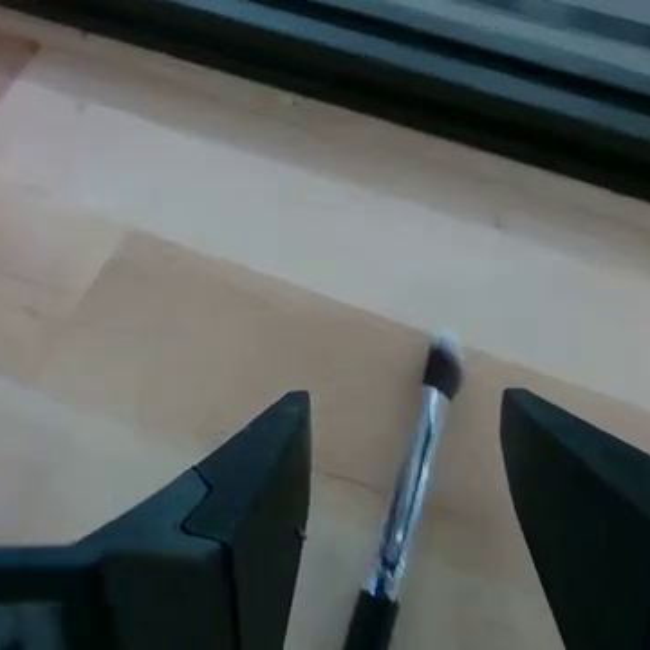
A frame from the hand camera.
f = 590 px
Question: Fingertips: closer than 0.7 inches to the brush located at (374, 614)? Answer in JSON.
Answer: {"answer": false}

